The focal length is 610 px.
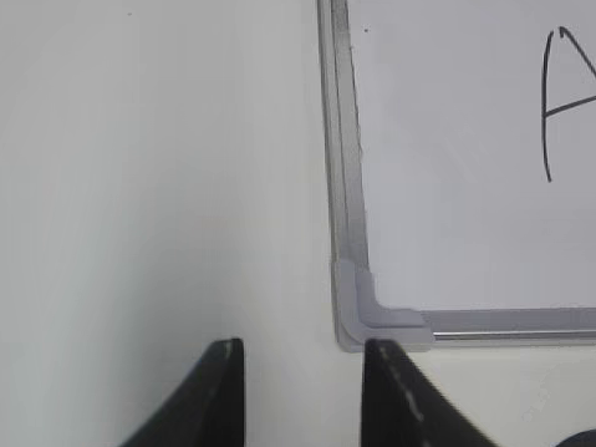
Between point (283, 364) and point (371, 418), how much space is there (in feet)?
0.73

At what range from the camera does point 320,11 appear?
1.371 feet

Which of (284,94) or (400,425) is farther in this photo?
(284,94)

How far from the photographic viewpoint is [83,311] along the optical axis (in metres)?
0.33

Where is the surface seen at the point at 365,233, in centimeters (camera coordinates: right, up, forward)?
(3.8, -0.6, 35.0)

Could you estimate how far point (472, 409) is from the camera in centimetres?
31.7

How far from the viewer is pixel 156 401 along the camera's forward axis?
1.031 feet

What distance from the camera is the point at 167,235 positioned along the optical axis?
1.152 ft

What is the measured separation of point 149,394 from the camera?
31.6 centimetres

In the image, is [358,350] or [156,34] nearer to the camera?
[358,350]

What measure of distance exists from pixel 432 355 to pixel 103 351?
0.573 feet

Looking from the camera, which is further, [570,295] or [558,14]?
[558,14]

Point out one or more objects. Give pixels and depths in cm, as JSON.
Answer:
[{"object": "board", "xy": [346, 132], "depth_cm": 37.7}]

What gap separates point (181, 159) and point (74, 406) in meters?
0.15

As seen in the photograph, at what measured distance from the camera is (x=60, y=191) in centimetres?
36.2

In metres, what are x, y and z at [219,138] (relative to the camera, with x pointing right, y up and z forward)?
(-0.049, 0.052, 0.378)

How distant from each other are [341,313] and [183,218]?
107 mm

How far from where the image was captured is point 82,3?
1.379 ft
